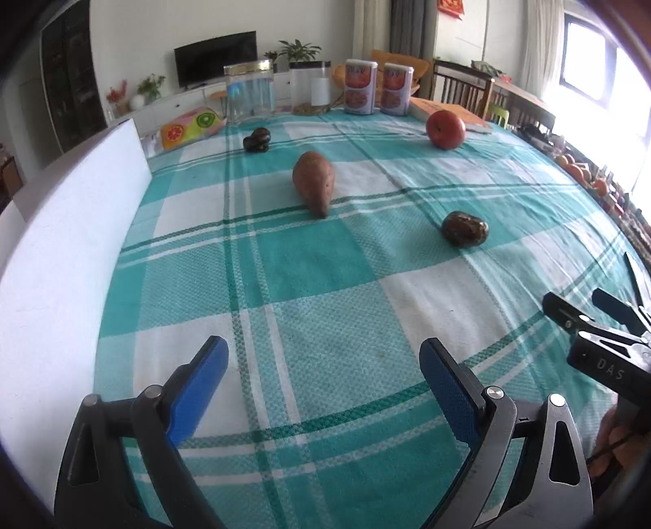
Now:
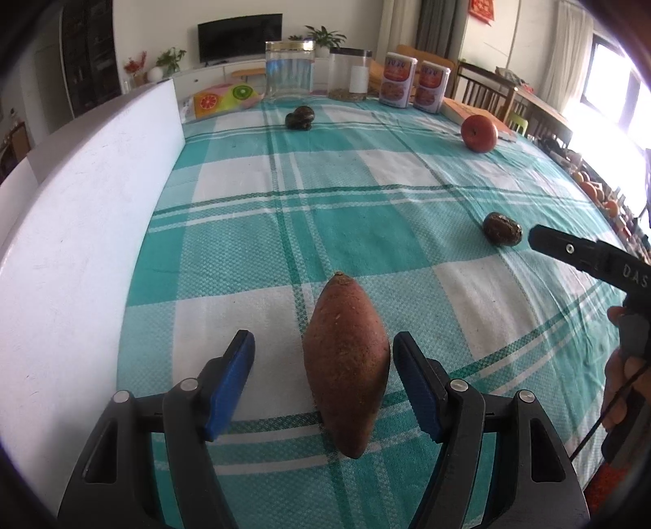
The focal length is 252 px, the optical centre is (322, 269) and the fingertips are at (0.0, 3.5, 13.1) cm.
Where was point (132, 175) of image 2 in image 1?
[97, 219]
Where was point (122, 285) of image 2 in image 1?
[94, 320]
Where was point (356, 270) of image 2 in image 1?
[293, 292]
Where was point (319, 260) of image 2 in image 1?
[257, 285]
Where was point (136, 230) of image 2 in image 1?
[104, 269]
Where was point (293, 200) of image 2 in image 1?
[241, 227]
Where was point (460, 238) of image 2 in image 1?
[414, 244]
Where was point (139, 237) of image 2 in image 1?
[108, 275]
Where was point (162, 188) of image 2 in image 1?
[129, 225]
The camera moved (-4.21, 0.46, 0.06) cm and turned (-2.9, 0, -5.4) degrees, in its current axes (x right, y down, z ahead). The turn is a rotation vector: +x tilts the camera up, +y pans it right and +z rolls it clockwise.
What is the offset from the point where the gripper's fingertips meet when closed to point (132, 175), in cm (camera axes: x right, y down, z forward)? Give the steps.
Same point in image 1: (97, 219)
Lens distortion: too large to triangulate
Depth ~ 14.8 cm
Right of the camera ~ -15.1 cm
Down from the camera ~ -7.4 cm
Offset = (right, down, depth) - fingertips = (-15.1, -7.4, 14.8) - (0.0, 3.5, 13.1) = (-15.1, -10.9, 1.7) cm
Between the fingers? no
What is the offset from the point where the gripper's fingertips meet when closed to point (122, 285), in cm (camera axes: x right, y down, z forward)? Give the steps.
Same point in image 1: (94, 320)
Lens distortion: too large to triangulate
Depth ~ 13.3 cm
Right of the camera ~ -13.8 cm
Down from the camera ~ 1.1 cm
Offset = (right, down, depth) - fingertips = (-13.8, 1.1, 13.3) - (0.0, 3.5, 13.1) = (-13.8, -2.4, 0.2) cm
Between the fingers? no
